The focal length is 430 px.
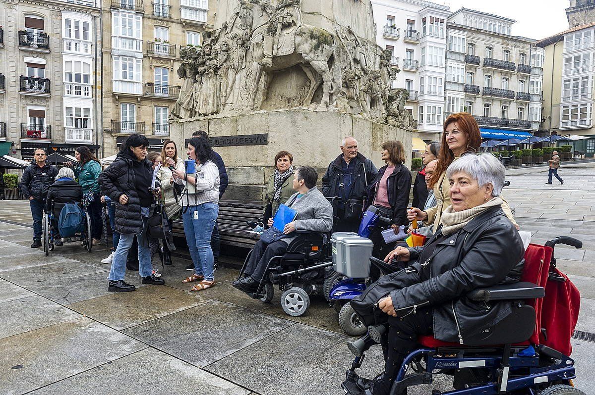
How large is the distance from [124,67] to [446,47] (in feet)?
115

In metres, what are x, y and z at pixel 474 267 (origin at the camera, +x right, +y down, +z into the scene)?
(0.89, 0.35, 2.20)

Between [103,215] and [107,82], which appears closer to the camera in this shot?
[103,215]

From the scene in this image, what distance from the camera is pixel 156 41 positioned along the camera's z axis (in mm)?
38094

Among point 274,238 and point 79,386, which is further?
point 274,238

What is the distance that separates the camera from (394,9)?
4803 centimetres

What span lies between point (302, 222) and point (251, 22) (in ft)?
20.7

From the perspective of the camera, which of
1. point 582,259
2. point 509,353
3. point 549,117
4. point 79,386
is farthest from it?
point 549,117

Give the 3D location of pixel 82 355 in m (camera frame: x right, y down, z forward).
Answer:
(-1.68, 1.24, 3.39)

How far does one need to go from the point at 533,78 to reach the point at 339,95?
57122 mm

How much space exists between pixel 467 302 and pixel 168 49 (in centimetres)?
4073

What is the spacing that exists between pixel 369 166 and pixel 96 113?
36673 mm

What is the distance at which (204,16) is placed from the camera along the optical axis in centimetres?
4012

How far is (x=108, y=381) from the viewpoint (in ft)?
9.73

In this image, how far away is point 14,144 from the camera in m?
34.2

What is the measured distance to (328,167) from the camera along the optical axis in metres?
5.66

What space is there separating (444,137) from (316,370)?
2036 mm

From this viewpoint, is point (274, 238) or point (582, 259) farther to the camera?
point (582, 259)

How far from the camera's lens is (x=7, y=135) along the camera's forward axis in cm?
3388

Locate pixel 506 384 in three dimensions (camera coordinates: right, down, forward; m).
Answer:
(1.08, 0.97, 2.25)

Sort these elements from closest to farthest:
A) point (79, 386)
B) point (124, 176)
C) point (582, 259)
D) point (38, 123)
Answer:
point (79, 386) → point (124, 176) → point (582, 259) → point (38, 123)

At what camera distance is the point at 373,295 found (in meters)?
2.51

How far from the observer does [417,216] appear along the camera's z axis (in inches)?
152
